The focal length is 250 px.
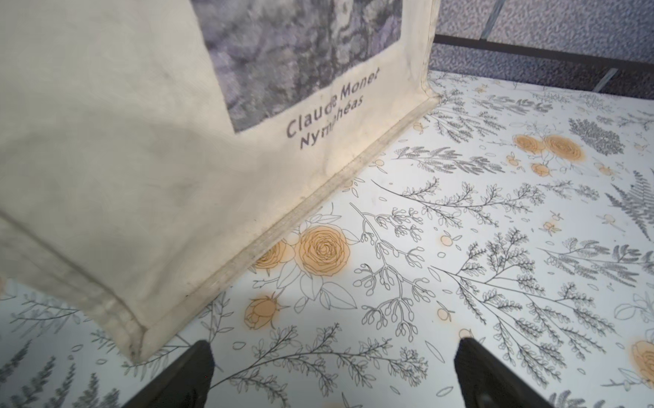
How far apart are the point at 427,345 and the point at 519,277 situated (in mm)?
91

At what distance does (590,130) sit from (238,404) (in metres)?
0.44

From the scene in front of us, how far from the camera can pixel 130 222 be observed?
107 mm

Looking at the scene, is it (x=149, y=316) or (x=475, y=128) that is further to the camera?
(x=475, y=128)

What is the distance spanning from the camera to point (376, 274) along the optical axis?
0.582 feet

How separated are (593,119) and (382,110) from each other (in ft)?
0.99

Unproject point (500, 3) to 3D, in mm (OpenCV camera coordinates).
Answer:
(225, -243, 324)

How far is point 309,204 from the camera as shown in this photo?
195 millimetres

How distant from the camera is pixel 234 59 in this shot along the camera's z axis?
4.23 inches

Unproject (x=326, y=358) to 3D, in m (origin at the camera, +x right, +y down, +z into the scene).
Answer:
(0.000, 0.085, 0.146)

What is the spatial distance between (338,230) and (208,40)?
0.452 ft

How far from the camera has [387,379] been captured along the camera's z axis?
0.14 meters

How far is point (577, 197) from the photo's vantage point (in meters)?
0.23

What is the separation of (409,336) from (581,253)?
0.16 m

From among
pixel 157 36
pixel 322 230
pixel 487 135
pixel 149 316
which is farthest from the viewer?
pixel 487 135

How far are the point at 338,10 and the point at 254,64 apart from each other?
0.199 feet

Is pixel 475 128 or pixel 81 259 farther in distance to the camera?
pixel 475 128

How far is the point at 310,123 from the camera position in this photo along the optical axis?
0.16 m

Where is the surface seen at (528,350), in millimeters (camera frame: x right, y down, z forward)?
(127, 86, 154)

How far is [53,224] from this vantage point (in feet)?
0.29

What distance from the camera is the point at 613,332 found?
0.16 m

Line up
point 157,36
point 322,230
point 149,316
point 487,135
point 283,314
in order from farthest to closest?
point 487,135 > point 322,230 > point 283,314 > point 149,316 > point 157,36
